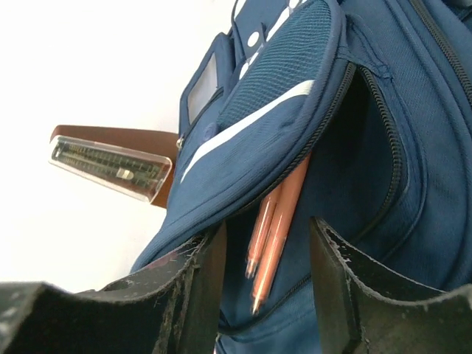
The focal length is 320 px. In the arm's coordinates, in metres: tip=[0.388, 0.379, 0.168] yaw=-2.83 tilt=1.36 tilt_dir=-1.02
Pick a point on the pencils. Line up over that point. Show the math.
Pencils: pixel (277, 228)
Spot straight below the gripper: (268, 223)
Error right in the image ≈ -0.014 m (as if seen from straight overhead; perspective puts the point's pixel right of the landing spot)
Error up in the image ≈ 0.002 m
Image right, in the arm's axes = (cos(yaw), sin(yaw)) = (cos(-2.83), sin(-2.83)) = (-0.952, -0.307)
Image up, in the arm's axes = (-sin(yaw), cos(yaw)) = (0.307, -0.952)
Move = error right × image right + error up × image up = -0.014 × (-0.952, -0.307) + 0.002 × (0.307, -0.952) = (0.014, 0.002) m
Target = tip + move = (0.388, 0.379) + (0.014, 0.002) = (0.402, 0.381) m
Distance to move = √(0.014² + 0.002²) = 0.014 m
Lined up already (within 0.02 m)? 0.014 < 0.02, so yes
